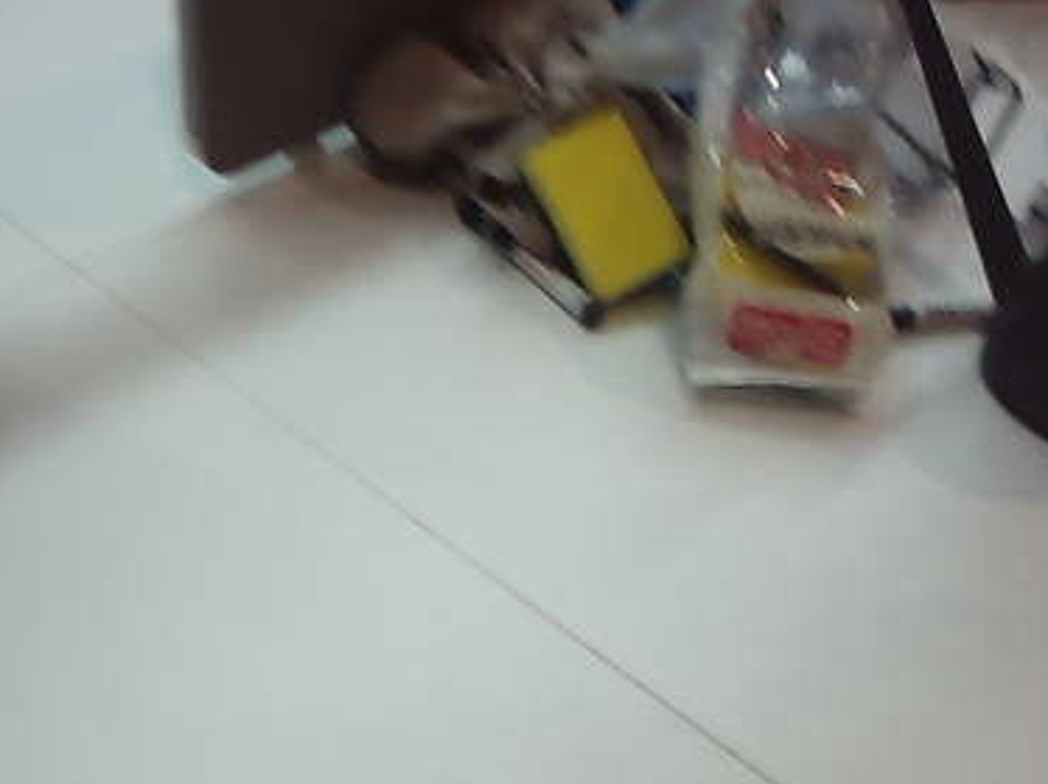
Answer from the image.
The width of the yellow item among clutter is 7.0 centimeters.
Judging from the image, the yellow item among clutter is about 11.0 centimeters long.
